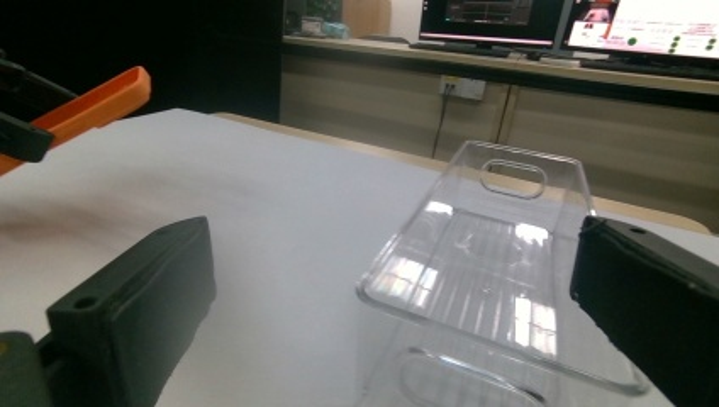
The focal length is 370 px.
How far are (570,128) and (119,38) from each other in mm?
1655

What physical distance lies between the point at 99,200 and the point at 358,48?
1.080m

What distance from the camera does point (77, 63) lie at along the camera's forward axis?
107.2 cm

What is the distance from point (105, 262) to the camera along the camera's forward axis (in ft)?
0.866

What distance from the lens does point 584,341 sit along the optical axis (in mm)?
183

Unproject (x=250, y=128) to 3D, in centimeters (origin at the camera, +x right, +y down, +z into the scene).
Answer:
(-17.3, -11.9, 58.8)

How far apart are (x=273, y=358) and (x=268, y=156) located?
323mm

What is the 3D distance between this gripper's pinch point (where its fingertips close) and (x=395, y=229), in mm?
225

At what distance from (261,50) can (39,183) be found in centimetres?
116.6

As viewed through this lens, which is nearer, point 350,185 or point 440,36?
point 350,185

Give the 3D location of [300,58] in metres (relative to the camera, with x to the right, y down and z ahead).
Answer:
(-0.270, -0.674, 1.718)

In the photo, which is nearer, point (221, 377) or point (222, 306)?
point (221, 377)

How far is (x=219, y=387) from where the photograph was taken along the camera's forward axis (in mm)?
183

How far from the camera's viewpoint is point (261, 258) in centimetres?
28.2

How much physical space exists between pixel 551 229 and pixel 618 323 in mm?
291

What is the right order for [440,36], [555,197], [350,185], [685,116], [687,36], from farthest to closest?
[440,36]
[687,36]
[685,116]
[350,185]
[555,197]

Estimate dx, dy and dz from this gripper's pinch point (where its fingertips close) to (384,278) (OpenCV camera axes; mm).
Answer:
(3, 30, 64)

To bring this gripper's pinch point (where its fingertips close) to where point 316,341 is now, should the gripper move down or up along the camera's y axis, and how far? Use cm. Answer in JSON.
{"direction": "down", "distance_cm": 7.4}

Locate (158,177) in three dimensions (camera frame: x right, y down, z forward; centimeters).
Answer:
(-21.8, -2.8, 40.1)

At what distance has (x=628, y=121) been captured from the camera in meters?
1.288

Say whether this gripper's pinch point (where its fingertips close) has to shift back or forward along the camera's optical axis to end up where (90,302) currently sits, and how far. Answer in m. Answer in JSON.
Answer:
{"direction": "back", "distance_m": 0.057}

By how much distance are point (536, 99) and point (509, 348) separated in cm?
147.9

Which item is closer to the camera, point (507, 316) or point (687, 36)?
point (507, 316)

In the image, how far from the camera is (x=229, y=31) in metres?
1.415

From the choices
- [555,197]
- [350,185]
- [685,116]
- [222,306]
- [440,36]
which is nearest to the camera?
[222,306]

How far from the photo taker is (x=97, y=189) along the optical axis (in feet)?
1.202

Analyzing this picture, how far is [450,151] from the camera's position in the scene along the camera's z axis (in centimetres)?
158.9
